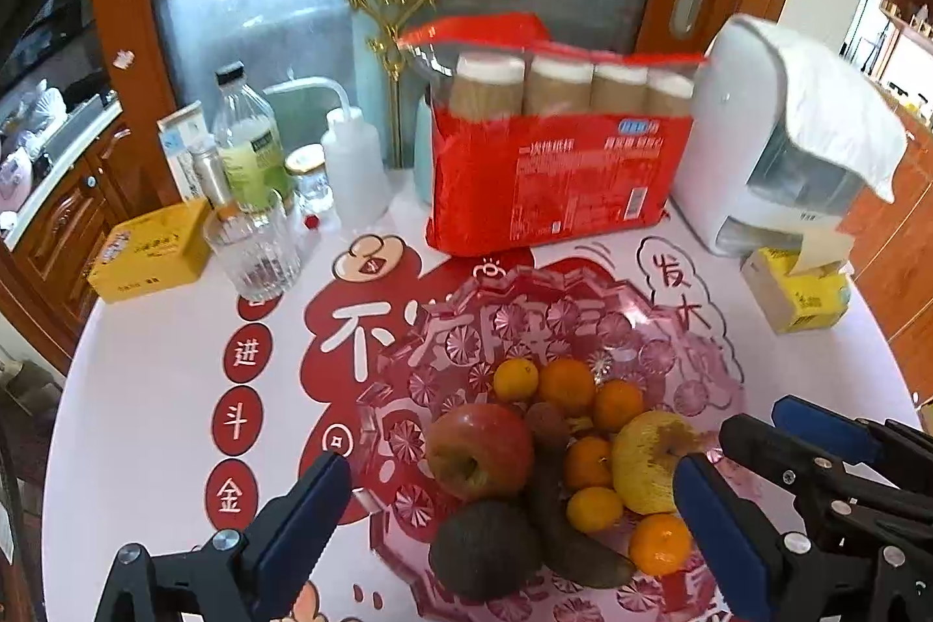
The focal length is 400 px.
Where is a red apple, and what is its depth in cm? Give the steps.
Position in the image: (478, 448)
Edge pixels: (426, 456), (533, 446)
Size in the image = sqrt((533 - 426)**2 + (456 - 446)**2) = 107 px
True size ~ 6.4 cm
Distance = focal length * true size / size in the image = 400 * 6.4 / 107 = 23.9 cm
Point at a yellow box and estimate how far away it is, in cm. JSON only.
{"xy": [171, 230], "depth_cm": 32.4}
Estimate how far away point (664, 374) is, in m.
0.303
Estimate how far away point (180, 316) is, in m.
0.321
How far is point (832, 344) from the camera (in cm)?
39.9
